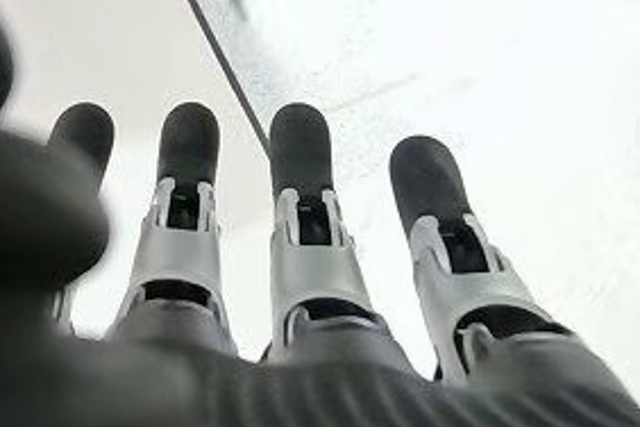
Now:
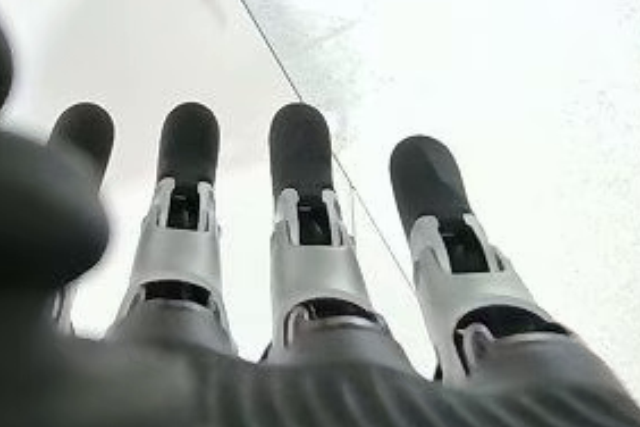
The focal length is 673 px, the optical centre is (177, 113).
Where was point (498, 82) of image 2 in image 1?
[487, 176]
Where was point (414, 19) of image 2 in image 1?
[405, 106]
